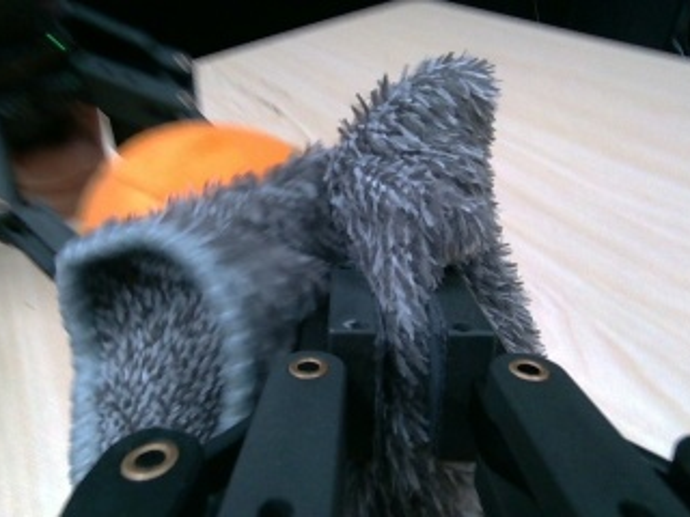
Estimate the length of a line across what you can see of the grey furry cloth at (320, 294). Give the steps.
Actual size ≈ 10.0 cm
Edges: (63, 314), (519, 279)
Size in pixels = √((519 − 63)² + (314 − 279)²) = 457 px
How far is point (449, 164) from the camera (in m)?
0.093
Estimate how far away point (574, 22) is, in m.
1.462
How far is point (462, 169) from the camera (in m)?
0.094
